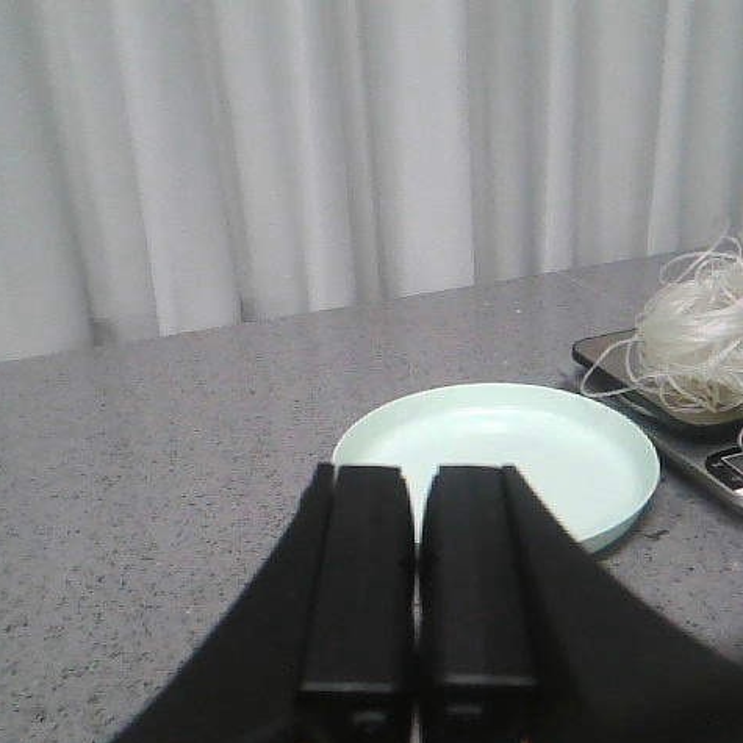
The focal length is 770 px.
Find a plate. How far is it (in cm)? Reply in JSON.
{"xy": [584, 457], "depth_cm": 45.9}
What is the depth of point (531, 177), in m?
0.82
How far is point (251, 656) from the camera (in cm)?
7.1
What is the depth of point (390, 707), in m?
0.07
